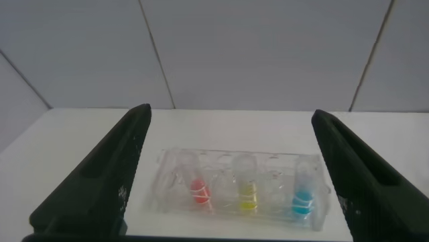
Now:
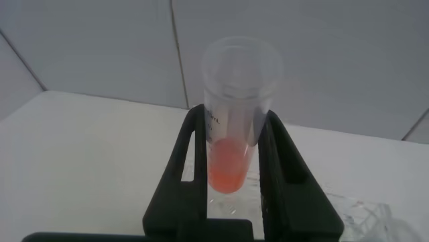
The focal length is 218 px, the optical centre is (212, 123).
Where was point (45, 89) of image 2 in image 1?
[50, 106]
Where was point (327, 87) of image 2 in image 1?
[280, 75]
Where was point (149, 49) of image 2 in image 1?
[134, 62]
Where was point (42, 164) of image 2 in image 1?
[58, 167]
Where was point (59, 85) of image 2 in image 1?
[62, 103]
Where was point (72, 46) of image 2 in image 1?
[70, 67]
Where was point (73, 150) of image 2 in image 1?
[81, 153]
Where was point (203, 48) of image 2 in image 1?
[177, 56]
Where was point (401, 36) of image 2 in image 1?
[322, 30]
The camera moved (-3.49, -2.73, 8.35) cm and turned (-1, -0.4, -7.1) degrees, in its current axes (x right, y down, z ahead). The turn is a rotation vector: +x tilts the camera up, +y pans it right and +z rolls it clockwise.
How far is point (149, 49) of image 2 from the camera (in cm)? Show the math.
Same point in image 1: (134, 62)
Lens distortion: small
Corrected for the turn = (134, 62) rotated by (1, 0.4, 7.1) degrees = (144, 49)
Shift in x = 144 - 149 = -5 px, too small to triangulate
Depth ≈ 38.0 cm
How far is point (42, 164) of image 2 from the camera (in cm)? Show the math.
Same point in image 1: (58, 167)
Lens distortion: small
Corrected for the turn = (58, 167) rotated by (1, 0.4, 7.1) degrees = (57, 144)
Shift in y = 144 - 164 = -20 px
Pixels from centre = 144 - 123 = 21 px
Depth = (focal length × move down - pixels from centre × move ahead) / shift = (218 × (-2.73) - 21 × 8.35) / (-20) = (-595.14 - 175.35) / (-20) = -770.49 / (-20) = 38.5 cm
